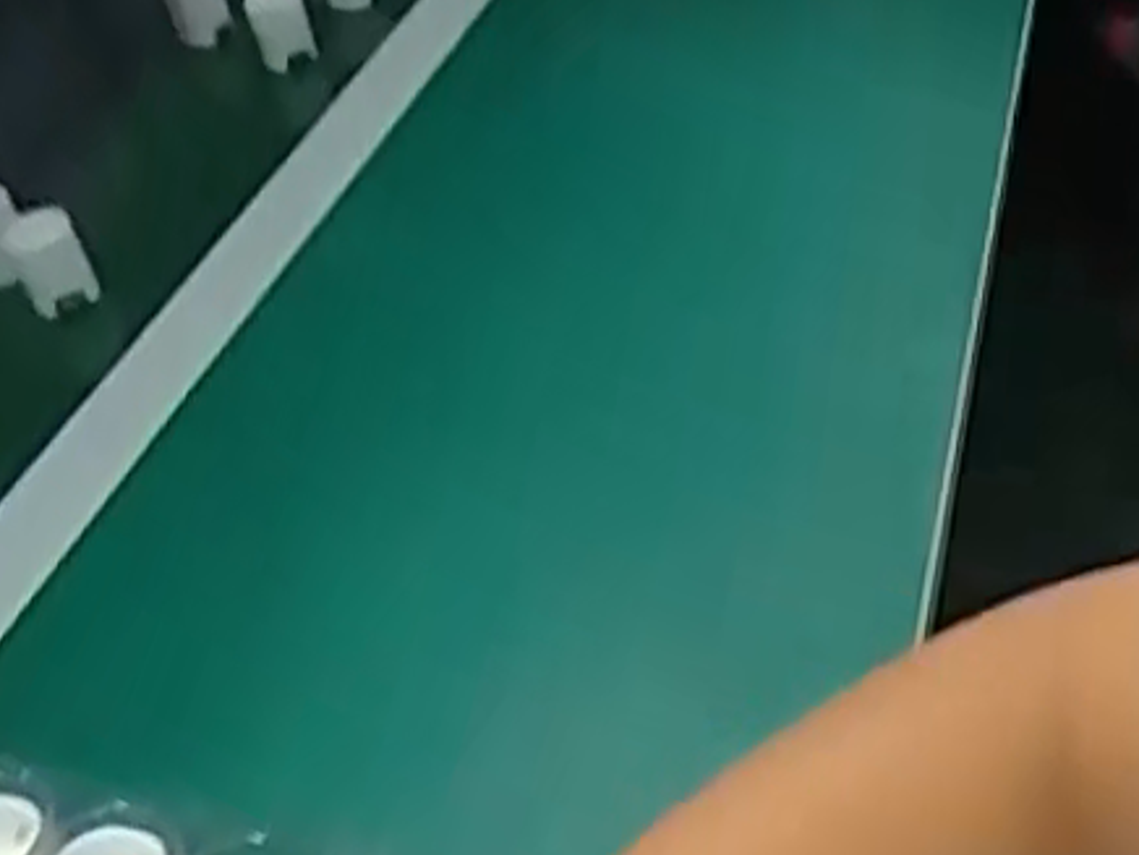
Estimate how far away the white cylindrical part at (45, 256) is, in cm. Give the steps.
Endpoints: (24, 211), (67, 306)
True span ≈ 4.6 cm
Span in pixels = √((67 − 24)² + (306 − 211)²) = 104 px
Focal length ≈ 1560 px
Distance from the camera = focal length × true span ÷ span in pixels = 1560 × 4.6 ÷ 104 = 69.0 cm
